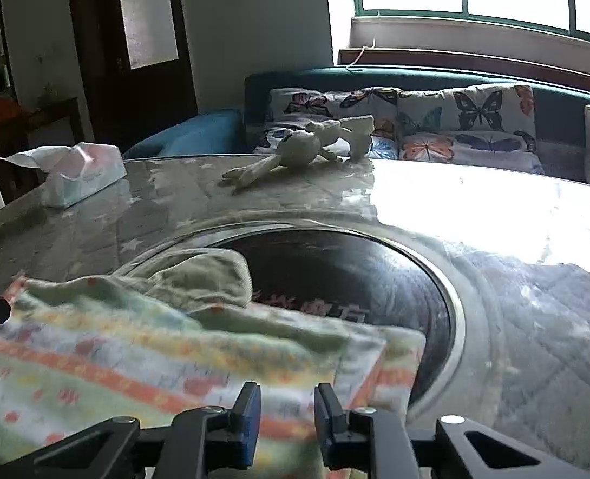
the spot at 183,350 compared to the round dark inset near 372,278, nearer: The spot at 183,350
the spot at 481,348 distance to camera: 8.3 inches
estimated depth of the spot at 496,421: 6.4 inches
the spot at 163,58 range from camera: 94.2 inches
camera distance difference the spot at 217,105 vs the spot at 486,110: 24.8 inches
